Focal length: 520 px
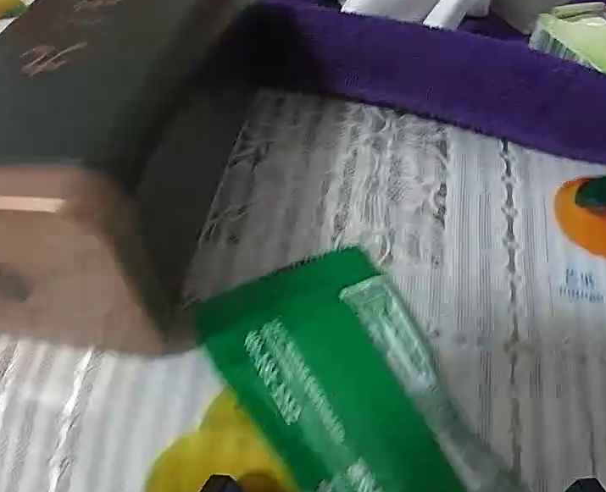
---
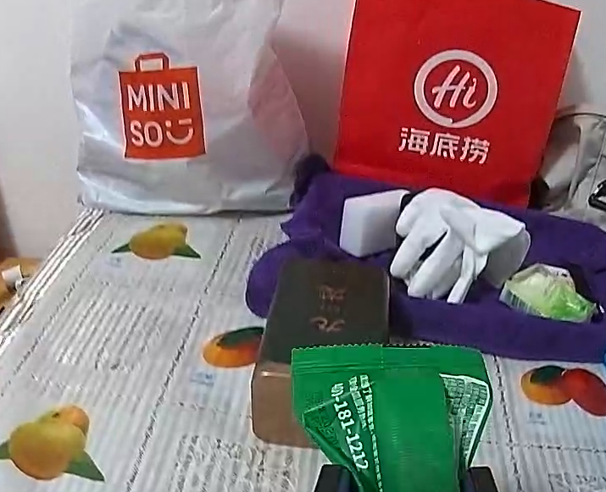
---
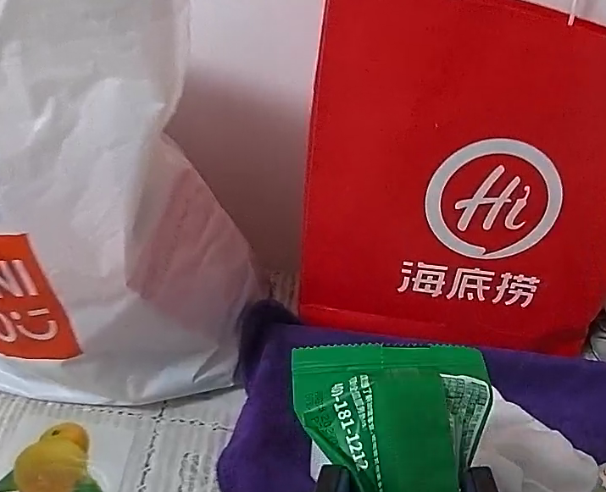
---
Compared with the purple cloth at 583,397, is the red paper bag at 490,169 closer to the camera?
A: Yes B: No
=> A
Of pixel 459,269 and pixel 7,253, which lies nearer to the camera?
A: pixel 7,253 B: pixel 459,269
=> A
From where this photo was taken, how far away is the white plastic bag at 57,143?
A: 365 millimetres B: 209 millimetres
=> B
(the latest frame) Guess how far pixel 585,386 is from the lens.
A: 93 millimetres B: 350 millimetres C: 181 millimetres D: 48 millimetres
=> B
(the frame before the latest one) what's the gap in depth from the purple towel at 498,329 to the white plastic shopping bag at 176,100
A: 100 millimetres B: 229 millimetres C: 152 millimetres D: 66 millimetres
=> D
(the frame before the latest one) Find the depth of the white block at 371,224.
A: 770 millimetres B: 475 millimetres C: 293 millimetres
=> B
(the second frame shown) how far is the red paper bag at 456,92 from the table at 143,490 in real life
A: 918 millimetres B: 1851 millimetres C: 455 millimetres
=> C
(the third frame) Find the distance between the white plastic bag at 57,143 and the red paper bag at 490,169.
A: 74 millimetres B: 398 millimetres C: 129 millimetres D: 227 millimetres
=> D
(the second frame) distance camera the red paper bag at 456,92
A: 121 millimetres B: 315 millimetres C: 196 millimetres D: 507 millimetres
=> D
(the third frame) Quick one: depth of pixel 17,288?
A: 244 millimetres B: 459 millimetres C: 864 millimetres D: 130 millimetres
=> A
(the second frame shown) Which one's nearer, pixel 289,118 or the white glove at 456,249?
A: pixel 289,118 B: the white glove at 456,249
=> B
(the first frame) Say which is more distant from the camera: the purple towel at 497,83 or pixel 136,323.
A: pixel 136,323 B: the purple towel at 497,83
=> B
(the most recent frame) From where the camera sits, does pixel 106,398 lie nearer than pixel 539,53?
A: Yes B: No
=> B
